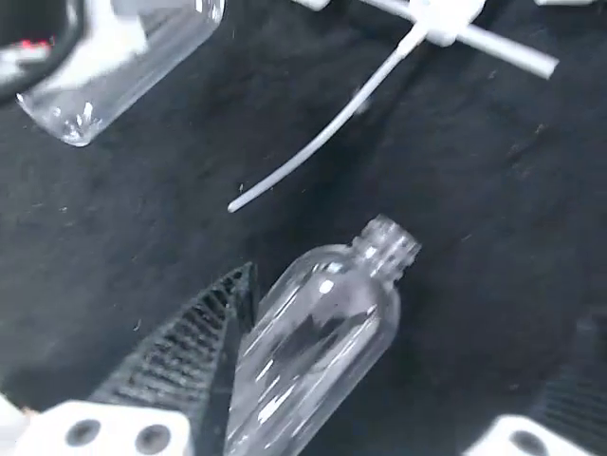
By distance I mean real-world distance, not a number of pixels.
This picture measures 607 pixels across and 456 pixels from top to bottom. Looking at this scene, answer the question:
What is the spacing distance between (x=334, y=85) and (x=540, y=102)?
0.077m

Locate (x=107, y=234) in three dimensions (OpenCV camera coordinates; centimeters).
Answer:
(-8.7, 0.5, 19.8)

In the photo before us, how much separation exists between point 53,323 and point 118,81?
11.6 cm

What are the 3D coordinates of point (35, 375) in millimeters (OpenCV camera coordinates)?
(-120, 70, 197)

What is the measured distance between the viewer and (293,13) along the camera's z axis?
191mm

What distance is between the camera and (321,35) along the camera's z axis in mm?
185

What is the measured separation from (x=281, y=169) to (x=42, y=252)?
0.125 m

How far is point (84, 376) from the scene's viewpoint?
189 mm

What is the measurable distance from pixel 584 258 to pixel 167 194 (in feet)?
0.535

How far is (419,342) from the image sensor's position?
152 mm

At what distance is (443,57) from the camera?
0.168 m

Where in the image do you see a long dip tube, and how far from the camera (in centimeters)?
(310, 149), 17.7 centimeters

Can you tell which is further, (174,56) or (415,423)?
(174,56)

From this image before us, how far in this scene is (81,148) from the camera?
212mm

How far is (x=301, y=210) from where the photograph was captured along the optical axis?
0.570 feet

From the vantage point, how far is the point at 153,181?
19.7cm
